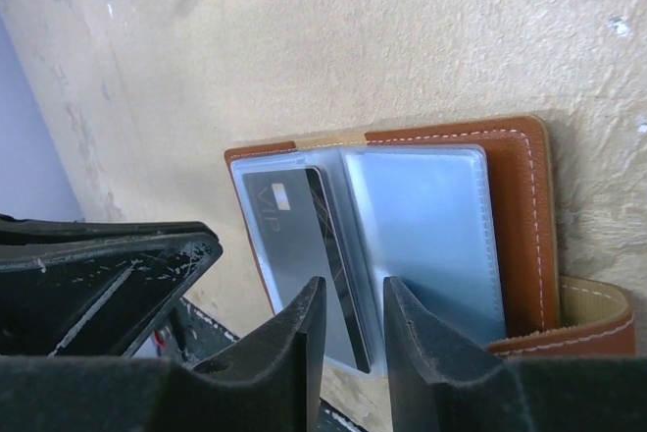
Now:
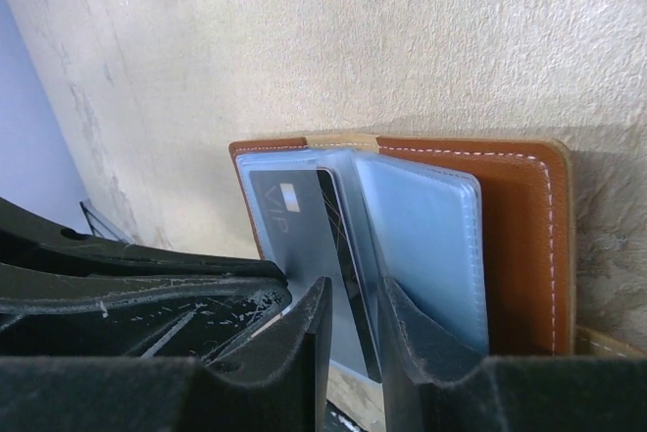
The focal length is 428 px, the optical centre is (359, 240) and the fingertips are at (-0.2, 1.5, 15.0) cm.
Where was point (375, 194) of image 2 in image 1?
[366, 185]
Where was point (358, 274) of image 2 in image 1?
[346, 265]
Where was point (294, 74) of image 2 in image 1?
[284, 82]
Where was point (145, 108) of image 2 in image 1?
[142, 123]
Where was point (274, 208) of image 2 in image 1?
[266, 208]
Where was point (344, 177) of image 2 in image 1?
[332, 173]
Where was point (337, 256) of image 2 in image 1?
[325, 250]
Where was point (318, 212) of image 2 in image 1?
[307, 209]
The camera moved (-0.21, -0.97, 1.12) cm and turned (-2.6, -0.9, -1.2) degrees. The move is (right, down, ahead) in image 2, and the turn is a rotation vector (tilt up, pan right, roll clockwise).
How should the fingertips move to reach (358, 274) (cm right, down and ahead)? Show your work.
In image 1: (346, 265)
Lens distortion: small
With the camera's turn undone = (346, 265) rotated by (2.6, 0.9, 1.2) degrees = (352, 245)
Parallax in y = 245 - 274 = -29 px
Pixels from centre = 245 - 240 = 5 px
Depth = (focal length * move down - pixels from centre * move ahead) / parallax = (428 * (-0.97) - 5 * 1.12) / (-29) = (-415.16 - 5.6) / (-29) = -420.76 / (-29) = 14.5 cm
Right of the camera = (x - centre x) * depth / focal length = (358 - 359) * 14.5 / 428 = 0.0 cm
Down from the camera = (y - centre y) * depth / focal length = (274 - 240) * 14.5 / 428 = 1.2 cm
Offset = (right, down, depth) - fingertips = (0.0, 1.2, 14.5) - (-0.2, 1.5, 15.0) = (0.2, -0.3, -0.5) cm
If I closed now, would that point be between the fingertips? yes
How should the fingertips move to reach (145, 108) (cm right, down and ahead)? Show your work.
In image 1: (142, 123)
Lens distortion: small, but the shift is too small to rely on once the turn is undone
Depth ≈ 28.1 cm
Right of the camera ≈ -14.2 cm
Down from the camera ≈ -8.8 cm
Offset = (right, down, depth) - fingertips = (-14.2, -8.8, 28.1) - (-0.2, 1.5, 15.0) = (-14.0, -10.3, 13.1) cm
If I closed now, would that point be between the fingertips? no
